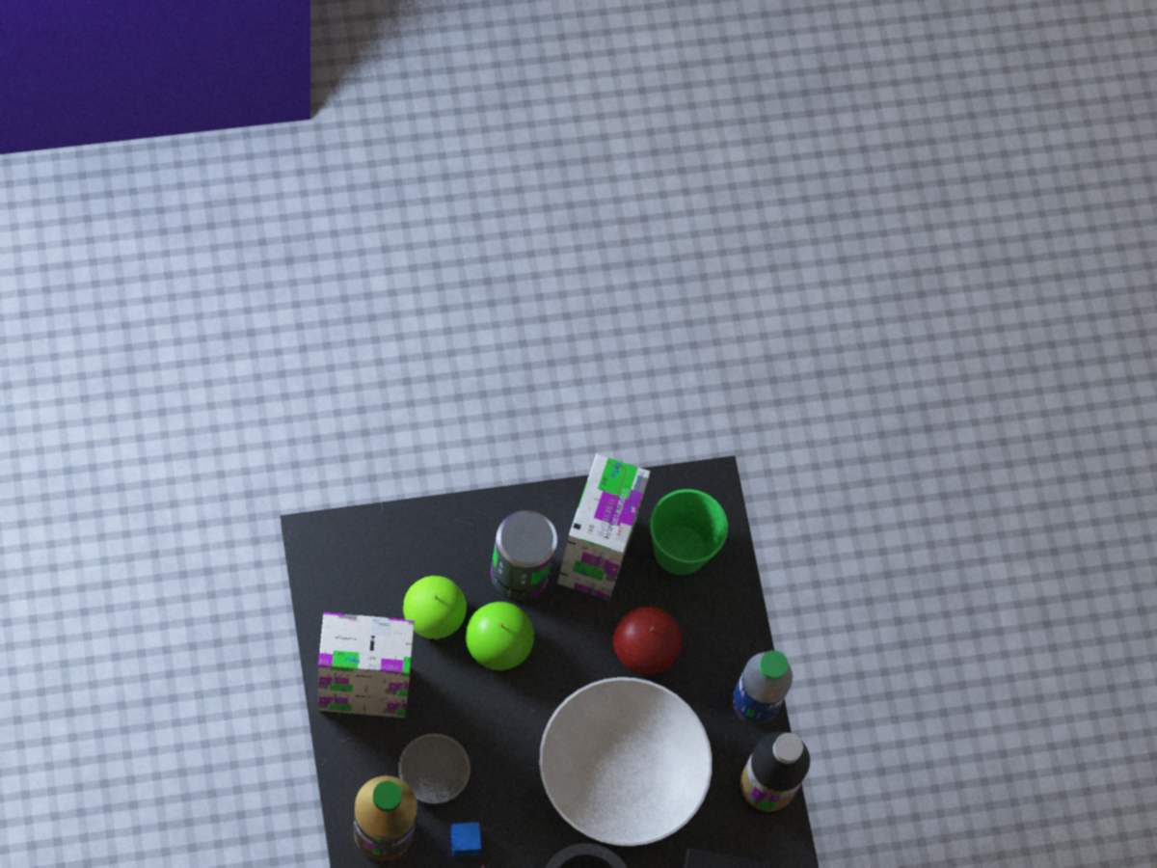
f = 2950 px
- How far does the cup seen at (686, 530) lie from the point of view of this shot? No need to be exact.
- roughly 3.4 metres
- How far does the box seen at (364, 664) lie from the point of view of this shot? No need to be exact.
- roughly 3.1 metres
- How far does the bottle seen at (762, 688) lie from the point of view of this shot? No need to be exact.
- roughly 3.2 metres
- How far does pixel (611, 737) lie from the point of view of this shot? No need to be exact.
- roughly 3.3 metres
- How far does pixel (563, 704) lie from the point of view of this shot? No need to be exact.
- roughly 3.2 metres
